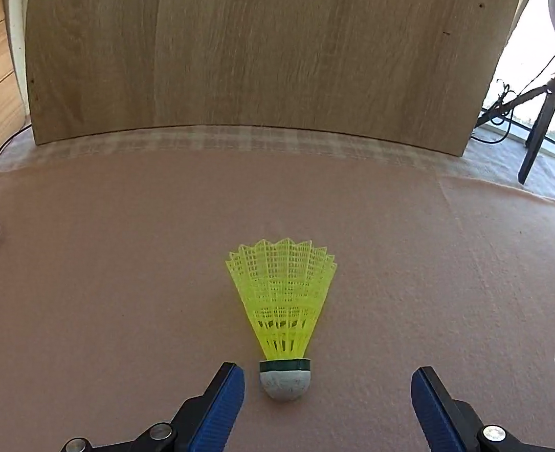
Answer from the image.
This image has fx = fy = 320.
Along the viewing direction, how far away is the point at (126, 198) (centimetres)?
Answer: 25.0 cm
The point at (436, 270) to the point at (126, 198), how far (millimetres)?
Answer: 265 mm
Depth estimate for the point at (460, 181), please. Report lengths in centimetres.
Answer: 32.1 cm
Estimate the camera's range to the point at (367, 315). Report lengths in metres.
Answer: 0.195 m
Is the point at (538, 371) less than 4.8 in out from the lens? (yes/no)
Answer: no
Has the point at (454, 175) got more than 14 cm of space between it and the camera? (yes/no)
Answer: yes
